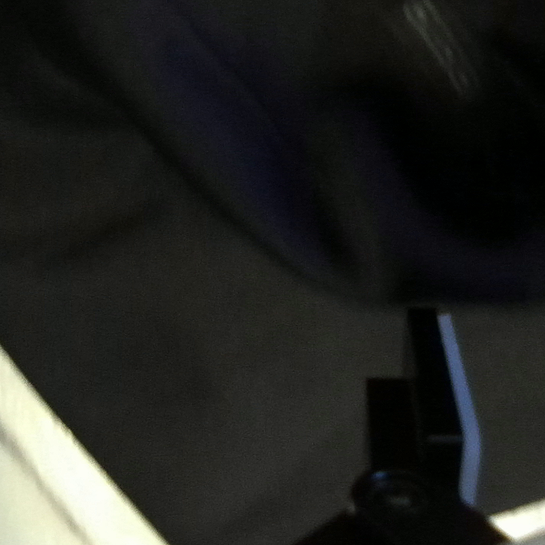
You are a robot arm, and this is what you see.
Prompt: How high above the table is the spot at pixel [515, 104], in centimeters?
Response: It's 0.0 cm up.

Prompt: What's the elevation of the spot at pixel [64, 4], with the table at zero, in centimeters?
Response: It's 1.5 cm up.

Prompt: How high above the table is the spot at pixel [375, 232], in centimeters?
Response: It's 1.5 cm up.

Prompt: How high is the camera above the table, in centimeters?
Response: It's 17.8 cm up.

